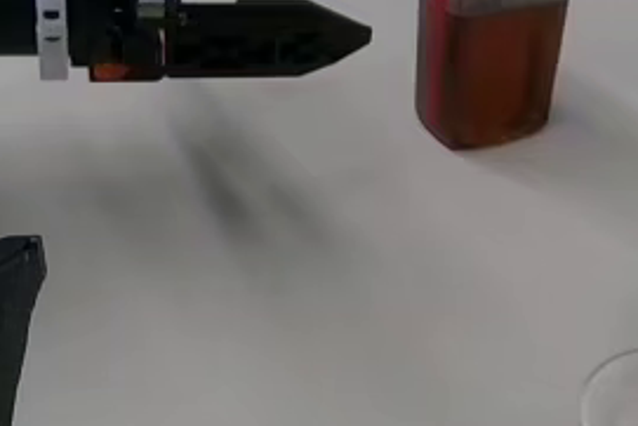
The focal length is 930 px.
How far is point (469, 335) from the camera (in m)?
0.318
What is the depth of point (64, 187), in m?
0.393
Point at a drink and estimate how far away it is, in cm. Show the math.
Pixel: (488, 64)
Opposite edges: (420, 63), (556, 63)
Span in the image = 556 - 420 = 136 px
Physical span ≈ 5.7 cm
Distance from the camera = focal length * physical span / span in the image = 930 * 5.7 / 136 = 39.0 cm
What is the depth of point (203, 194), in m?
0.385
